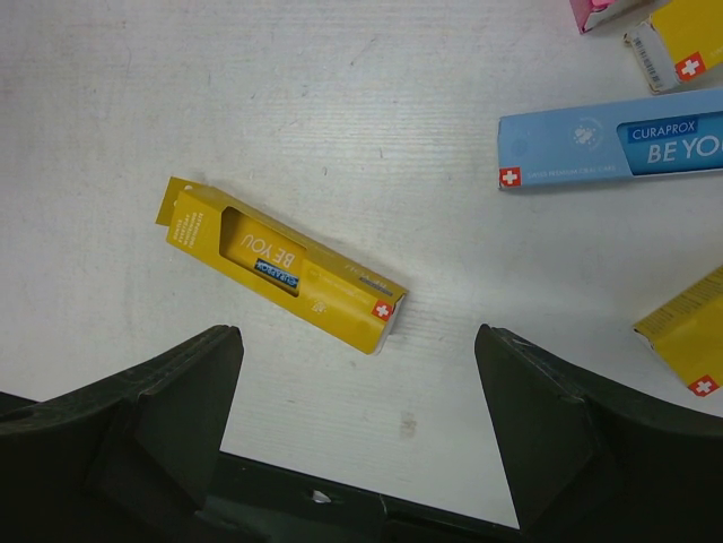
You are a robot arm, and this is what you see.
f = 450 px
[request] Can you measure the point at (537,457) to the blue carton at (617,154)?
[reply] approx. 17.4 cm
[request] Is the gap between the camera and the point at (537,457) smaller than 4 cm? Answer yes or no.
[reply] no
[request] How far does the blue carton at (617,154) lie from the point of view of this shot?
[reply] approx. 21.4 cm
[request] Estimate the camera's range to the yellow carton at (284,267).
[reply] approx. 28.2 cm
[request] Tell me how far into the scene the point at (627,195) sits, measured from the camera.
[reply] approx. 24.6 cm
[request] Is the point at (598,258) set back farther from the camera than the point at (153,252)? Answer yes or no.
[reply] no
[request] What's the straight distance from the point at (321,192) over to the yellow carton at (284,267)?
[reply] approx. 5.6 cm
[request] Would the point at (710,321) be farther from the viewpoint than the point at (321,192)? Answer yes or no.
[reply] no
